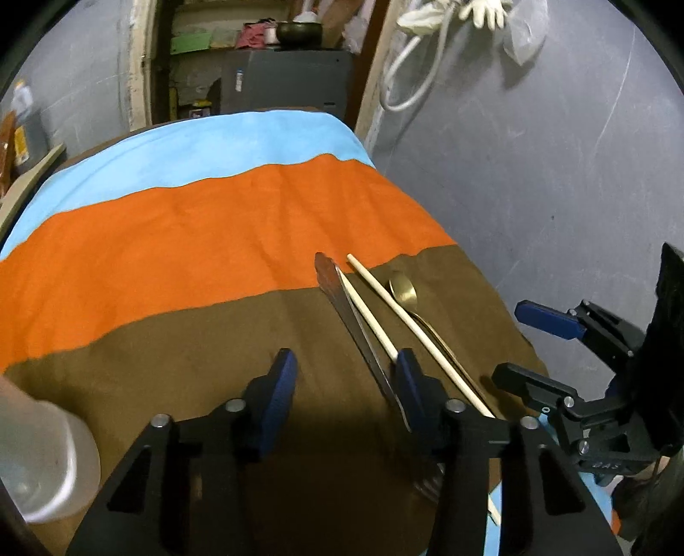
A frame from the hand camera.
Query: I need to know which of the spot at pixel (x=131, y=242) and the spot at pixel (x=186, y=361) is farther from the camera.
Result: The spot at pixel (x=131, y=242)
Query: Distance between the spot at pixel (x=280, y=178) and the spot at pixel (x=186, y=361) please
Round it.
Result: 0.19 metres
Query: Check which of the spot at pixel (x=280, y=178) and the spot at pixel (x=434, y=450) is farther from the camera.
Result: The spot at pixel (x=280, y=178)
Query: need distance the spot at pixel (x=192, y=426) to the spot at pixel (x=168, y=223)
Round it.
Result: 0.17 metres
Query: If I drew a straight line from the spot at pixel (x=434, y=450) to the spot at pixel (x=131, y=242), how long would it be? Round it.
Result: 0.22 metres
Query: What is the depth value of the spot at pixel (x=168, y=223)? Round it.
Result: 0.17 metres
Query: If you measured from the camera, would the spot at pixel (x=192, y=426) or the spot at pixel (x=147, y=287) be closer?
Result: The spot at pixel (x=192, y=426)
